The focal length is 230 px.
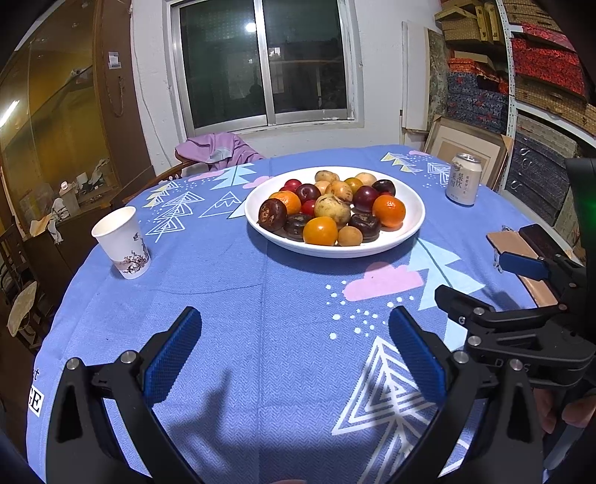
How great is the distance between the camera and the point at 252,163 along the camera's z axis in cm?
55.3

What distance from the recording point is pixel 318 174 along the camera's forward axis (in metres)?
0.375

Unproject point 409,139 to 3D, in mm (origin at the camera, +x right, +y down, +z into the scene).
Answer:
(810, -743, 1343)

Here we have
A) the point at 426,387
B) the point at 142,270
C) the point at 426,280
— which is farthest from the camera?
the point at 142,270

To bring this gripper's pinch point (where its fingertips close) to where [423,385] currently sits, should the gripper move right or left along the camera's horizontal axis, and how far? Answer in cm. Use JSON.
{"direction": "right", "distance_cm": 5.0}

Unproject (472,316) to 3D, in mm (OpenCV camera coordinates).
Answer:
(99, 39, 94)

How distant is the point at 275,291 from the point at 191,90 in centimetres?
151.0

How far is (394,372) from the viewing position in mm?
148

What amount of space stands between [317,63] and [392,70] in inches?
19.29

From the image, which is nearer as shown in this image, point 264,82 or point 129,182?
point 129,182

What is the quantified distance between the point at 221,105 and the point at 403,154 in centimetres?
120.6

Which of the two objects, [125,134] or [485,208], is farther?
[125,134]

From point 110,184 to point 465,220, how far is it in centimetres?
139.8

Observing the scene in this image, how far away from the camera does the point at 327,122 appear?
1299 millimetres

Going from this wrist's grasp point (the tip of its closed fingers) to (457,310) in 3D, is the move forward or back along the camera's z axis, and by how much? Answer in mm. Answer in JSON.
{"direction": "back", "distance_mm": 22}

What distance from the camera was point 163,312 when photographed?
21.2 centimetres

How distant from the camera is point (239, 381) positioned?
0.155 m

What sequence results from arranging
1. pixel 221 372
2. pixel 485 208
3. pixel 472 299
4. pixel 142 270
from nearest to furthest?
pixel 472 299 → pixel 221 372 → pixel 142 270 → pixel 485 208

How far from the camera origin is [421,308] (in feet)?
0.627

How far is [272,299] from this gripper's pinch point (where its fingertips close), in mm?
95

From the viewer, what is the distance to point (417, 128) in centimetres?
128.5

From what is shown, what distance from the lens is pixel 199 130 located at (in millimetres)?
1280

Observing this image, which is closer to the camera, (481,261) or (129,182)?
(481,261)

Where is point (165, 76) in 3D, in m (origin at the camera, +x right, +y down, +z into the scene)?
(-0.749, -0.985, 0.899)

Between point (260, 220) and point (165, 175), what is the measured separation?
37.83 inches

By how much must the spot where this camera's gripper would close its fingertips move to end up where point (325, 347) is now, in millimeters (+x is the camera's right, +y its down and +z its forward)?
(26, 50, 44)

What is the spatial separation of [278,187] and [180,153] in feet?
2.894
